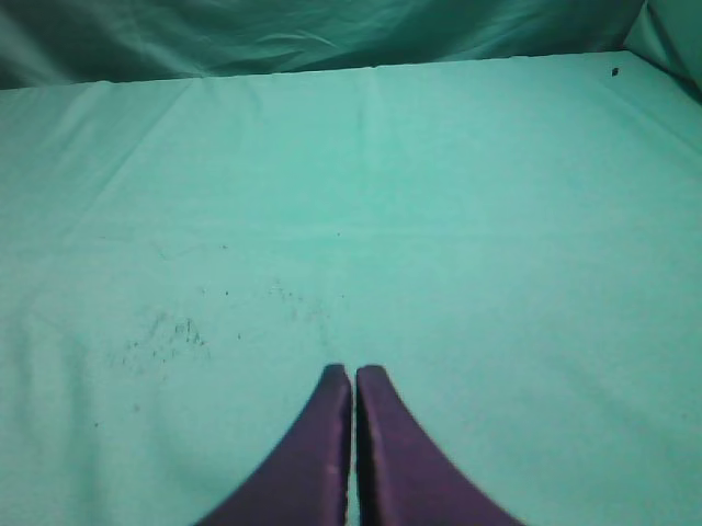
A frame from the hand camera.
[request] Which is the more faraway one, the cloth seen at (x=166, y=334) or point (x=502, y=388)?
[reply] cloth seen at (x=166, y=334)
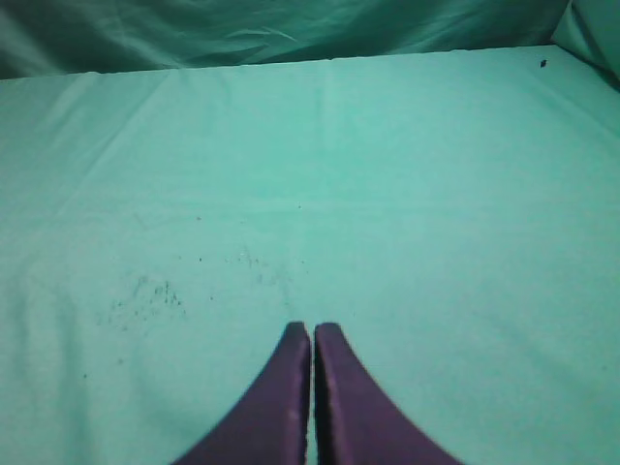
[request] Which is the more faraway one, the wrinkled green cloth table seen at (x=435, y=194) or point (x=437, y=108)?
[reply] point (x=437, y=108)
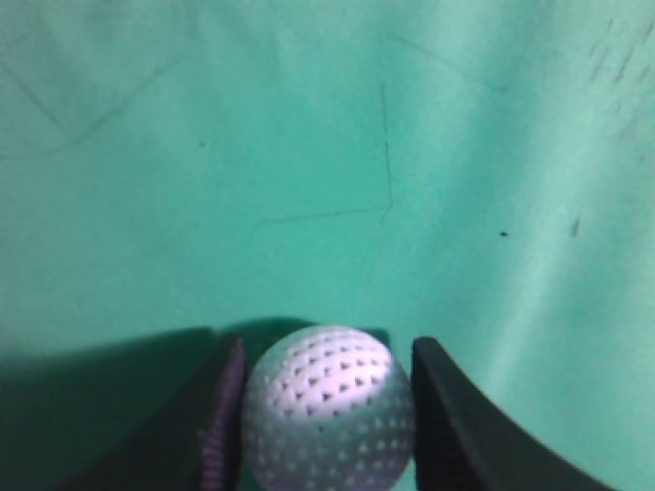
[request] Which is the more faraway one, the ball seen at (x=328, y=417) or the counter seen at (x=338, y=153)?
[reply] counter
